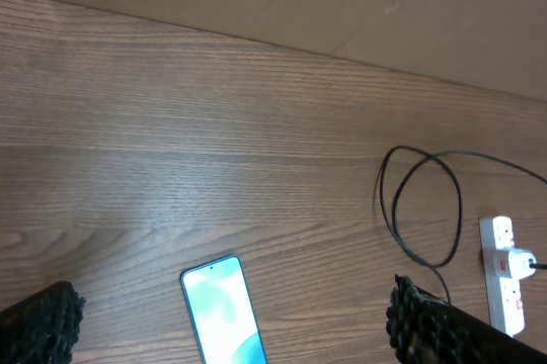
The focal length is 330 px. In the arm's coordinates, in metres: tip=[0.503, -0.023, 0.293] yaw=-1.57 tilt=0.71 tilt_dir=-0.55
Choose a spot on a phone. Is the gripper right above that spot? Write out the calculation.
Phone: pixel (213, 282)
Where the gripper would land: (126, 243)
Offset right in the picture: about 0.099 m
Offset up in the picture: about -0.046 m
Picture right, in the arm's axes = (cos(yaw), sin(yaw)) = (cos(-1.57), sin(-1.57)) = (0.001, -1.000)
Picture up, in the arm's axes = (-sin(yaw), cos(yaw)) = (1.000, 0.001)
Move = offset right * picture right + offset up * picture up = 0.099 * (0.001, -1.000) + (-0.046) * (1.000, 0.001) = (-0.046, -0.099) m
New position = tip + move = (0.503, -0.023) + (-0.046, -0.099) = (0.457, -0.122) m
Length of the move = sqrt((-0.046)^2 + (-0.099)^2) = 0.109 m
Lined up (within 0.02 m)? 0.109 >= 0.02, so no
